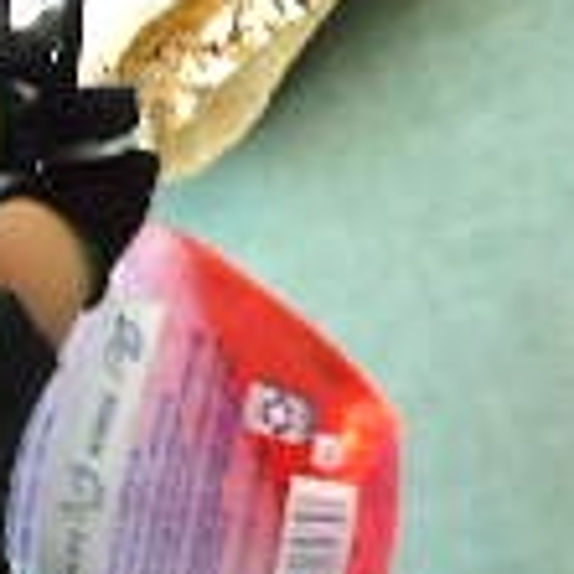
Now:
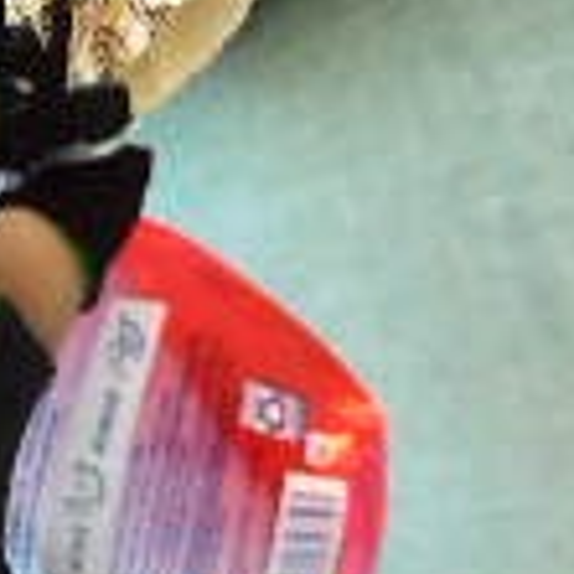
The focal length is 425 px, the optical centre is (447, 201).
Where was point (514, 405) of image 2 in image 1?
[504, 426]
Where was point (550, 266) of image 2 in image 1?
[516, 280]
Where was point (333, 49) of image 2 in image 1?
[333, 127]
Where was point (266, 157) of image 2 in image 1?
[282, 219]
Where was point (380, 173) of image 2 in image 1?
[371, 220]
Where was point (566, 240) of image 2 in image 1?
[526, 255]
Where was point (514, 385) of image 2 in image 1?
[501, 403]
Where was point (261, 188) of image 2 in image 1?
[277, 246]
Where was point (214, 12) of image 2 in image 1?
[244, 95]
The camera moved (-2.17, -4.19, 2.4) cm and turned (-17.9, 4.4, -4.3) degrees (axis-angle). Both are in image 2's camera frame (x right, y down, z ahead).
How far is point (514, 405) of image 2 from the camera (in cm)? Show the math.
Match in image 1: (504, 426)
Lens distortion: too large to triangulate
Estimated depth ~ 15.7 cm
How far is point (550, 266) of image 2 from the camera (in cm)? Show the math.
Match in image 1: (516, 280)
Lens distortion: small
Corrected for the turn = (516, 280) rotated by (17.9, -4.4, 4.3) degrees = (481, 150)
Parallax in y = 150 - 266 = -116 px
Pixels from centre = 150 - 201 = -51 px
Depth = (focal length * move down - pixels from centre * move ahead) / parallax = (425 * (-4.19) - (-51) * 2.4) / (-116) = (-1780.75 - (-122.4)) / (-116) = -1658.35 / (-116) = 14.3 cm
